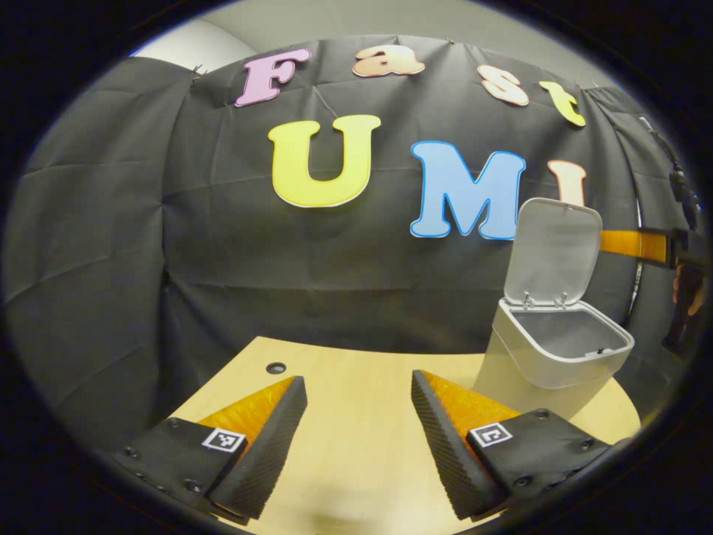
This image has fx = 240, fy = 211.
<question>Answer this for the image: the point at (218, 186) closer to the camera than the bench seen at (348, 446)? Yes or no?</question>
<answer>No.</answer>
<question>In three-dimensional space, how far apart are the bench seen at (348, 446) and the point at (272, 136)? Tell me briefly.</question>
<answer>approx 970 mm</answer>
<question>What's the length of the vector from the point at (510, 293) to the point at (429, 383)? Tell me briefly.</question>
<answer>About 346 mm.</answer>
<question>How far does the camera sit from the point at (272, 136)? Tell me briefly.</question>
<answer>Maybe 645 mm.</answer>
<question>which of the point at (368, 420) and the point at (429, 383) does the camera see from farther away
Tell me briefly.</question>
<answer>The point at (368, 420), by depth.</answer>
